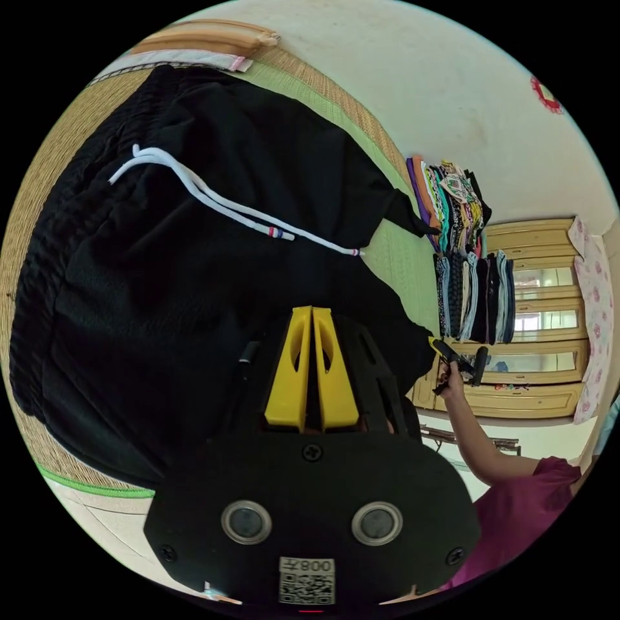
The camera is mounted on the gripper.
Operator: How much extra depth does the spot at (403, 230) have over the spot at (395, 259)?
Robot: 80 mm
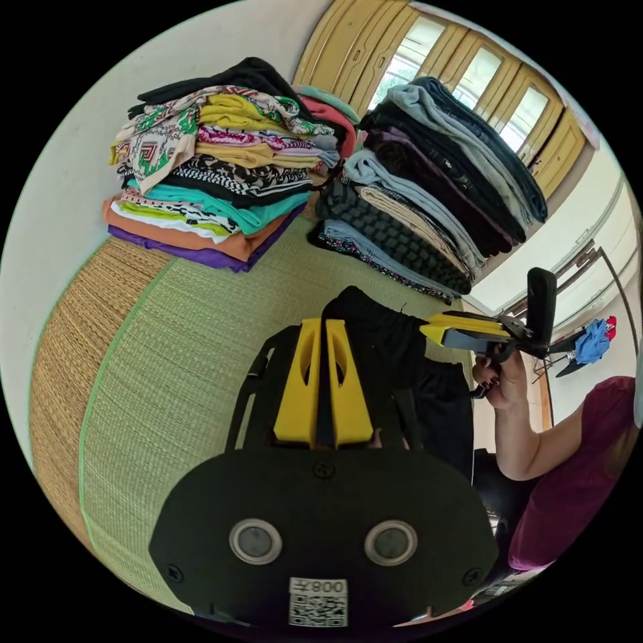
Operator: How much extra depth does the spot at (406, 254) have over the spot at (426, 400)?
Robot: 74 mm
